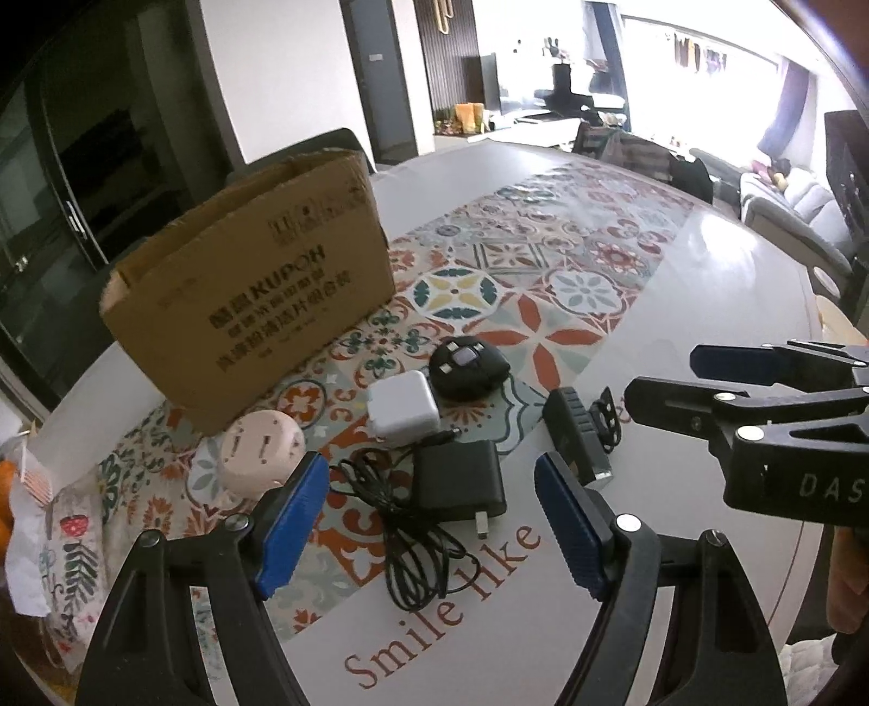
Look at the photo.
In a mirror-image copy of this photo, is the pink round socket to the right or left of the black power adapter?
right
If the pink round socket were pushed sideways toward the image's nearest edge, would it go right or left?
left
